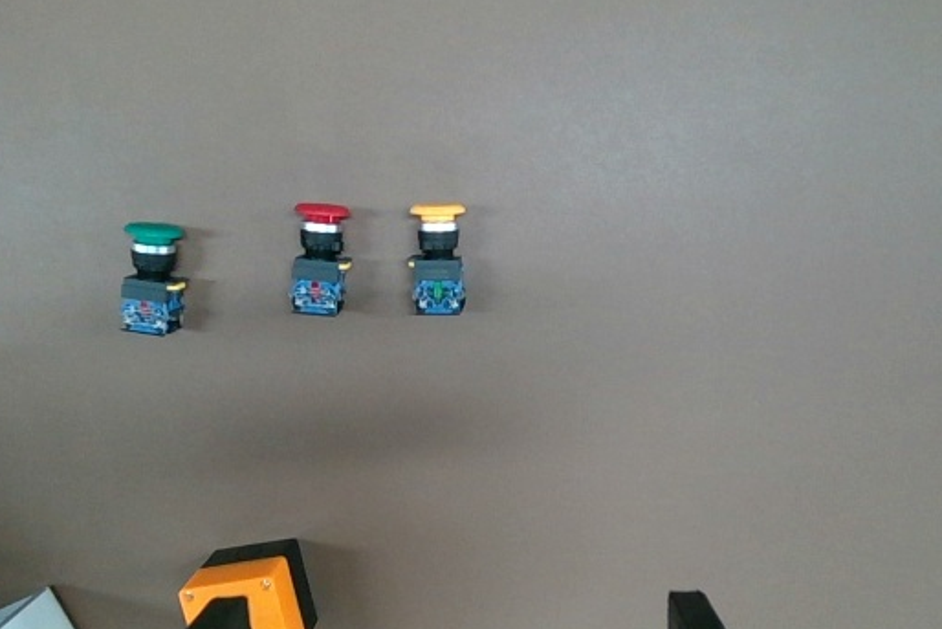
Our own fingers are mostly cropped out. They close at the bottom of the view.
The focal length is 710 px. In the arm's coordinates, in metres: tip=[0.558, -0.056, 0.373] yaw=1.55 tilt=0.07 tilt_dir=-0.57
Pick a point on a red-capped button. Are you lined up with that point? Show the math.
Red-capped button: at (328, 215)
Where the gripper would land: (505, 338)
Offset right in the image: about -0.120 m
Offset up in the image: about 0.094 m
Image right, in the arm's axes = (cos(yaw), sin(yaw)) = (cos(1.55), sin(1.55)) = (0.021, 1.000)
Image up, in the arm's axes = (-sin(yaw), cos(yaw)) = (-1.000, 0.021)
Move = offset right * image right + offset up * image up = -0.120 * (0.021, 1.000) + 0.094 * (-1.000, 0.021) = (-0.097, -0.118) m
New position = tip + move = (0.558, -0.056) + (-0.097, -0.118) = (0.461, -0.174) m
Length of the move = sqrt((-0.097)^2 + (-0.118)^2) = 0.153 m
Lined up (within 0.02 m)? 0.153 >= 0.02, so no
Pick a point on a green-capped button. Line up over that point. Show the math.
Green-capped button: at (145, 233)
Where the gripper would land: (505, 338)
Offset right in the image: about -0.250 m
Offset up in the image: about 0.083 m
Image right, in the arm's axes = (cos(yaw), sin(yaw)) = (cos(1.55), sin(1.55)) = (0.021, 1.000)
Image up, in the arm's axes = (-sin(yaw), cos(yaw)) = (-1.000, 0.021)
Move = offset right * image right + offset up * image up = -0.250 * (0.021, 1.000) + 0.083 * (-1.000, 0.021) = (-0.088, -0.248) m
New position = tip + move = (0.558, -0.056) + (-0.088, -0.248) = (0.470, -0.304) m
Length of the move = sqrt((-0.088)^2 + (-0.248)^2) = 0.263 m
Already lined up (within 0.02 m)? 0.263 >= 0.02, so no
